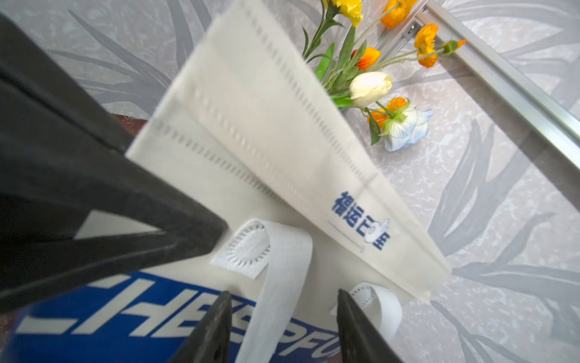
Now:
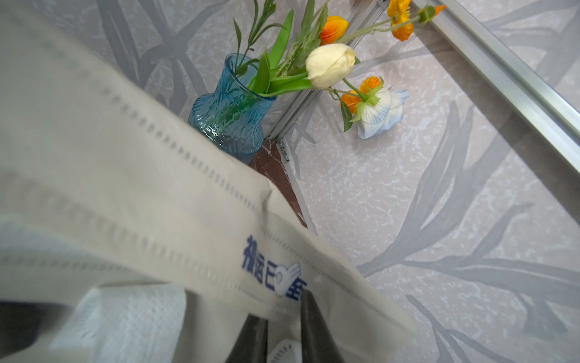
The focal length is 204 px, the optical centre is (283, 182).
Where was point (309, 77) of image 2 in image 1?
[352, 97]
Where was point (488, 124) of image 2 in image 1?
[508, 140]
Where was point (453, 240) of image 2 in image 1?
[477, 247]
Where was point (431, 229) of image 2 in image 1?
[455, 237]
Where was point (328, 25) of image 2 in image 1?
[365, 55]
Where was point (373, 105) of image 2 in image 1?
[401, 122]
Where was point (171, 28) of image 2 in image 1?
hidden
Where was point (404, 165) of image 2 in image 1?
[428, 177]
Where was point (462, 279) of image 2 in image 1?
[486, 285]
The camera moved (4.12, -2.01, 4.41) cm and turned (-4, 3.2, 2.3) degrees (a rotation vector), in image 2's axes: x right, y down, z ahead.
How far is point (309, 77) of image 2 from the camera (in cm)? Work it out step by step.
Same point in image 1: (352, 97)
Lens distortion: small, but non-square pixels can throw off triangulation
Estimated depth ≈ 20.2 cm
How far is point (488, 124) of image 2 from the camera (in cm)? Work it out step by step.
Same point in image 1: (508, 140)
Lens distortion: small
With the camera's turn undone = (508, 140) rotated by (4, -3.2, -2.3) degrees = (486, 119)
Parallax in y = 119 - 124 = -5 px, too small to triangulate
Estimated depth ≈ 28.2 cm
